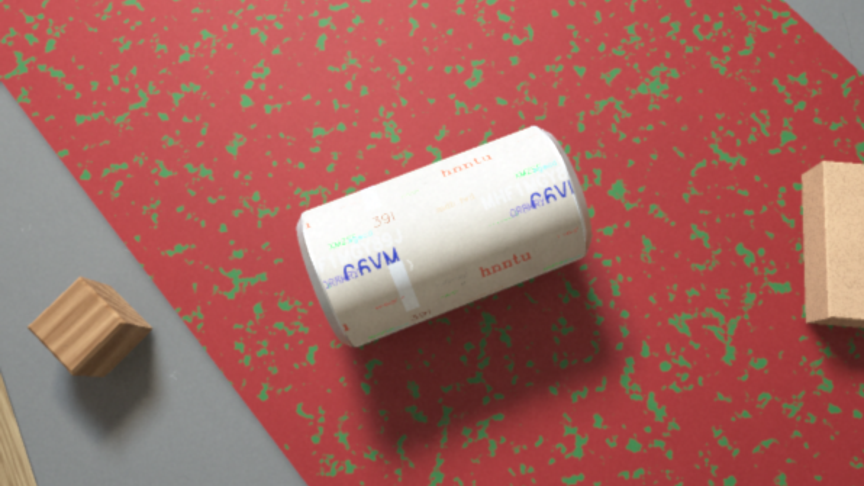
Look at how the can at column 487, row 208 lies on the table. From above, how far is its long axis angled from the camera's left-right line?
Approximately 21 deg.
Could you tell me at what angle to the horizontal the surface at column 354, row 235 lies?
Approximately 12 deg.
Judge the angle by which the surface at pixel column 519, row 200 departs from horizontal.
Approximately 8 deg.
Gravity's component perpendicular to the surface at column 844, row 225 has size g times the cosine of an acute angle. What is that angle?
Approximately 0 deg.
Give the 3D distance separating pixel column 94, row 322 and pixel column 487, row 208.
Approximately 7.4in.
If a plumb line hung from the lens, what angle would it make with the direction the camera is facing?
Approximately 12 deg.
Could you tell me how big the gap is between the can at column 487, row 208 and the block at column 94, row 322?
Approximately 3.6in.
